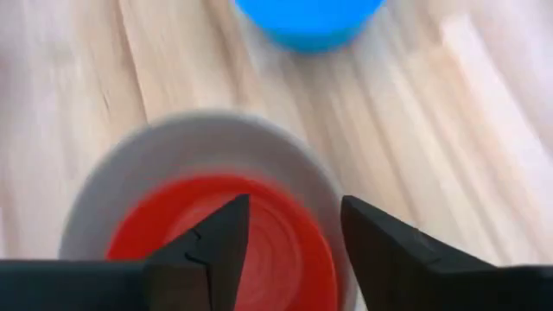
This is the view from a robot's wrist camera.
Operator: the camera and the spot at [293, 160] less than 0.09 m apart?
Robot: no
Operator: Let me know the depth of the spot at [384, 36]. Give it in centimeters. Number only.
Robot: 21
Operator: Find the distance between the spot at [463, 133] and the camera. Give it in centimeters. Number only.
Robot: 19
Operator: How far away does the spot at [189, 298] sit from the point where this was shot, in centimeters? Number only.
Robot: 5
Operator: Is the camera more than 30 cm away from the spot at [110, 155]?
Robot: no
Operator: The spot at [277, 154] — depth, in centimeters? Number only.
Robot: 16
